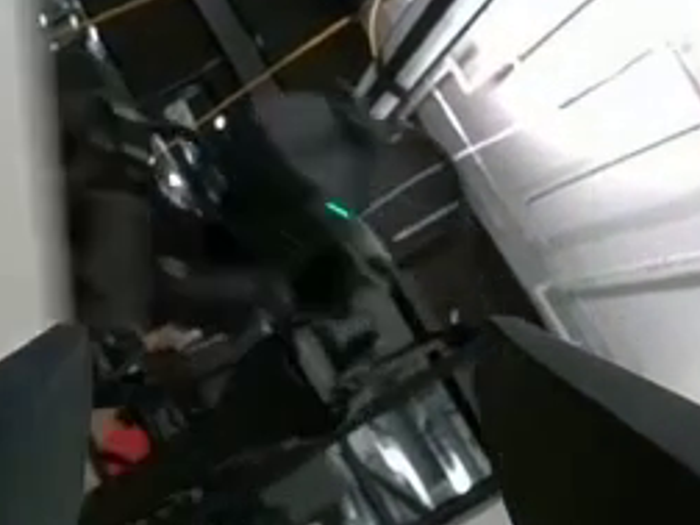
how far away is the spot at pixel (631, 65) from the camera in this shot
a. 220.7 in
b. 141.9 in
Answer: b.
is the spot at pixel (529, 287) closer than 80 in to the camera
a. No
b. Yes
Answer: a.
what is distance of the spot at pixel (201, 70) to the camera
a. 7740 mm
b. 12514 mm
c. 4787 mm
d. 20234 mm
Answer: c.
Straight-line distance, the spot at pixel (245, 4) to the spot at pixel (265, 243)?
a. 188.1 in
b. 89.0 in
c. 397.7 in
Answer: a.
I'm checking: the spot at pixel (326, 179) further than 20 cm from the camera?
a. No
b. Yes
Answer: b.
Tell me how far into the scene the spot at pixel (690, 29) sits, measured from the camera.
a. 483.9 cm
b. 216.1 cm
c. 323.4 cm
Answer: c.
